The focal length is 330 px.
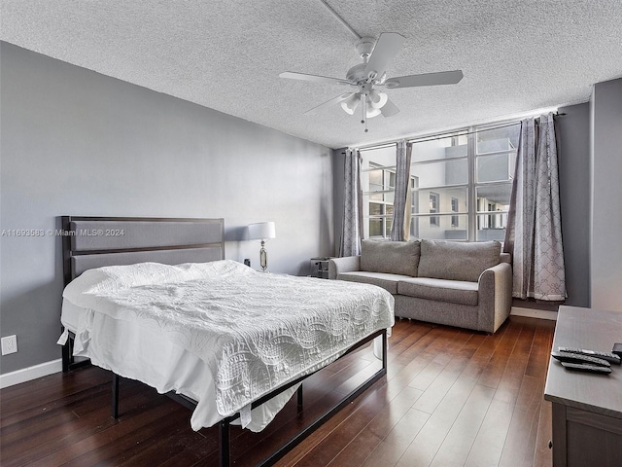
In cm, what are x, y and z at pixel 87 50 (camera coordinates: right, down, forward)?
(-172, -141, 253)

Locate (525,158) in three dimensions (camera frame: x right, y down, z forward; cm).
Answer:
(264, -93, 403)

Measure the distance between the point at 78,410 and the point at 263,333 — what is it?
1.50 m

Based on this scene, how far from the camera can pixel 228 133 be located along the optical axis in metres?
4.06

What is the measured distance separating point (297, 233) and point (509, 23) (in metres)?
3.56

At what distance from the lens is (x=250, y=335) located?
151 cm

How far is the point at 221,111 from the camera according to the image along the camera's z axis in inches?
155

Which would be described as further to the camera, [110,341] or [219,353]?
[110,341]

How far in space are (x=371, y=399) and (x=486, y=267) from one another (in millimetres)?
2540

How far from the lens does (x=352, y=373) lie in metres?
2.56

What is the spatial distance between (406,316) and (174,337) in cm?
310

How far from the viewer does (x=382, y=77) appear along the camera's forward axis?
2.44 metres

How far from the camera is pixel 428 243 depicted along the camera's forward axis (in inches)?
179

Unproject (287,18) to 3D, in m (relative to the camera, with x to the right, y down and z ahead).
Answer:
(-0.16, -1.42, 2.17)

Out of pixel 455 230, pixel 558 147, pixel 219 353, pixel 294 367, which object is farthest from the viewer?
pixel 455 230

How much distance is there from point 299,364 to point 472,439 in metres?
1.02

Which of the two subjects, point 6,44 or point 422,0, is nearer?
point 422,0

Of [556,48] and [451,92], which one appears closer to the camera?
[556,48]

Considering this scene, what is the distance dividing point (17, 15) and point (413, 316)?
14.3 ft

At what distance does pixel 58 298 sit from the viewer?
2666mm

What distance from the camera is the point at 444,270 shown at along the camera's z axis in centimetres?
422

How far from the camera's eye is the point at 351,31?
227 cm

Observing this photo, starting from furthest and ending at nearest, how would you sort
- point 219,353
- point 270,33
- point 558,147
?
point 558,147, point 270,33, point 219,353
